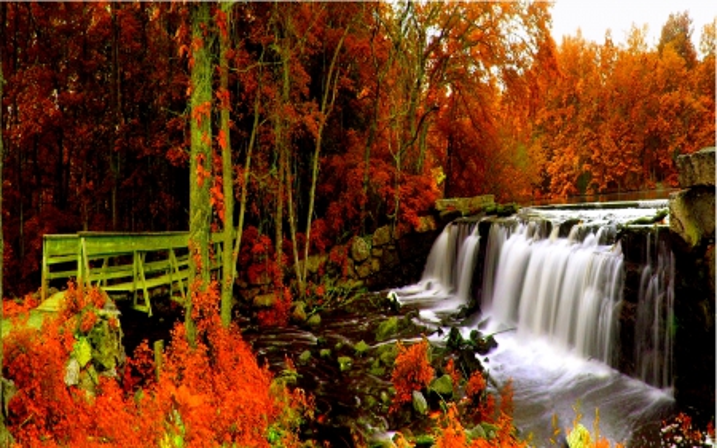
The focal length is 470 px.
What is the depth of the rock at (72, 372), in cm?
592.6
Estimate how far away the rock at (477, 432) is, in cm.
641.8
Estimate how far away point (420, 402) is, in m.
7.516
